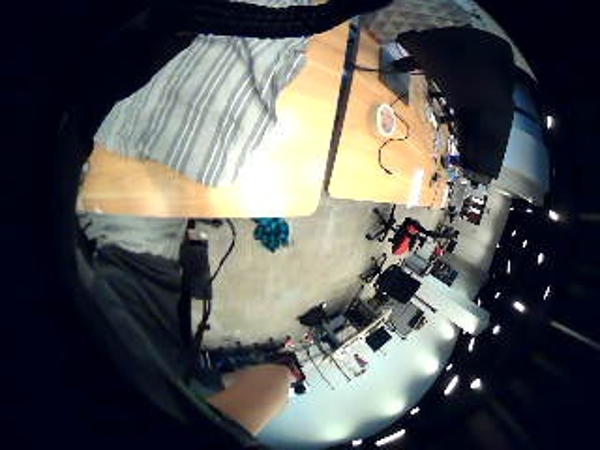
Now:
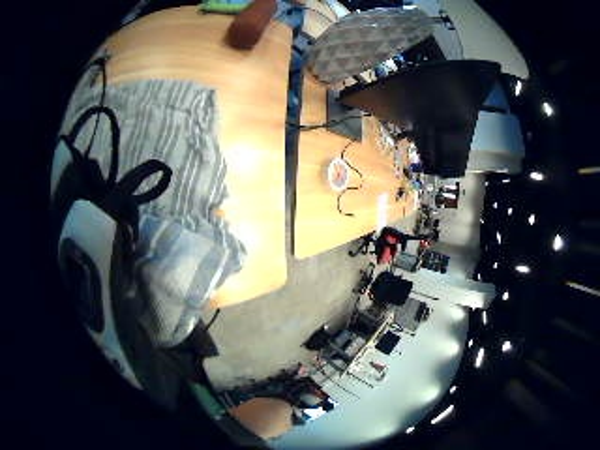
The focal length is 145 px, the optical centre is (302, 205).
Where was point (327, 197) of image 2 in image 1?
[371, 140]
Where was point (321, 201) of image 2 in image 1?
[365, 142]
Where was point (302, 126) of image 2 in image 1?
[358, 66]
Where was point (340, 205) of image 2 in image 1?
[381, 156]
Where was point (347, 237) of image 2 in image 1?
[381, 195]
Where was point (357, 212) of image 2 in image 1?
[394, 173]
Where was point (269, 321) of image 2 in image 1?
[273, 283]
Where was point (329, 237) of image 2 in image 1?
[365, 182]
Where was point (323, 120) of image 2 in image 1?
[376, 66]
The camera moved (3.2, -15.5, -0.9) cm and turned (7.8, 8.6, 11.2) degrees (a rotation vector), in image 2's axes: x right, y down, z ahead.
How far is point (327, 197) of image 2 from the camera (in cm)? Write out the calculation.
Match in image 1: (371, 140)
Lens distortion: too large to triangulate
Depth ≈ 46.0 cm
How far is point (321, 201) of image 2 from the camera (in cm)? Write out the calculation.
Match in image 1: (365, 142)
Lens distortion: too large to triangulate
Depth ≈ 44.6 cm
